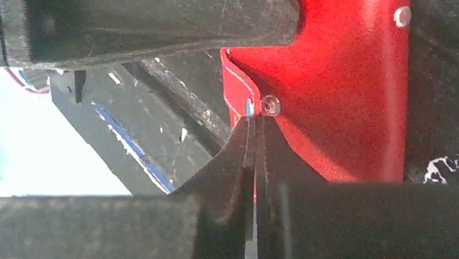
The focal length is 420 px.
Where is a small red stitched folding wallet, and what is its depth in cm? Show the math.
Location: (334, 76)
Edge pixels: (222, 59), (407, 66)
Size in the image = sqrt((407 - 222)**2 + (66 - 59)**2) = 185 px
Actual size ~ 6.5 cm
Depth = focal length * actual size / size in the image = 420 * 6.5 / 185 = 14.8 cm
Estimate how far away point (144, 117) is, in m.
0.287
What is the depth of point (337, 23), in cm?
12.9
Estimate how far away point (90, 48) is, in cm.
11.1
